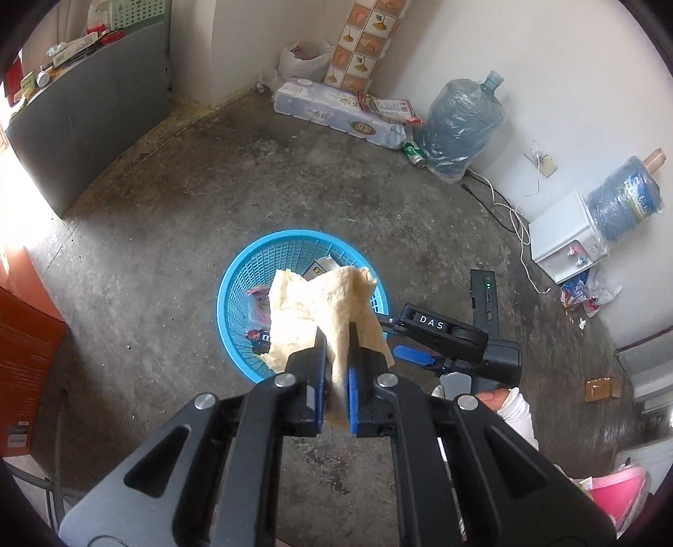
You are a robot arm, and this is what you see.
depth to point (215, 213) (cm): 60.8
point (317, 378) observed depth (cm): 8.3
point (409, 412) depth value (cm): 6.2
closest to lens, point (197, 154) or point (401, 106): point (197, 154)
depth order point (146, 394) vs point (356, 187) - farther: point (356, 187)
